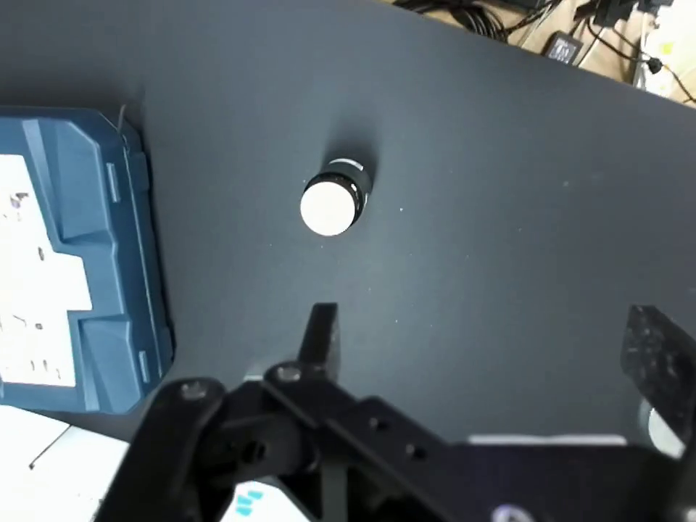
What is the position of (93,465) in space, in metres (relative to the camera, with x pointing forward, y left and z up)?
(0.797, 0.366, -0.295)

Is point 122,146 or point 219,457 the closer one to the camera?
point 219,457

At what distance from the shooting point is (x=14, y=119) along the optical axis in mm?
569

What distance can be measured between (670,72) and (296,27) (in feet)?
3.31

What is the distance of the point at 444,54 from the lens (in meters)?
0.57

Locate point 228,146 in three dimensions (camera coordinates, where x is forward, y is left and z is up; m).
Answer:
(0.639, 0.140, 0.135)

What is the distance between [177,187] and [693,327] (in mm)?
662

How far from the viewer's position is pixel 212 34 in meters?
0.59

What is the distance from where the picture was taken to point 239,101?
61.8 centimetres

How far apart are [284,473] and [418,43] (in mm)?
536

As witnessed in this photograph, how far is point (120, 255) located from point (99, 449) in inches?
14.23

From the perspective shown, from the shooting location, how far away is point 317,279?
68.7 centimetres

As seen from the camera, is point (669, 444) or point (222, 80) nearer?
point (222, 80)

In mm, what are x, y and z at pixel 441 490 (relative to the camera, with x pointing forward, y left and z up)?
(74, -13, -32)

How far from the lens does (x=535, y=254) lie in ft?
2.07

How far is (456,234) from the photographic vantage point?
2.091 ft

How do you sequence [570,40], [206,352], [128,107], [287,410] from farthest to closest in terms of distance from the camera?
1. [570,40]
2. [206,352]
3. [128,107]
4. [287,410]

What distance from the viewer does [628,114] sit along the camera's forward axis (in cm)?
55.9

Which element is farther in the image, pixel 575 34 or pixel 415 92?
pixel 575 34

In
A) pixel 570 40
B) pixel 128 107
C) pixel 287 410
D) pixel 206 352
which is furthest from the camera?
pixel 570 40

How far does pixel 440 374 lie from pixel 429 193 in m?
0.25

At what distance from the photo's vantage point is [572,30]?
46.02 inches

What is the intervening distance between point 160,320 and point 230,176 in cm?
21.5
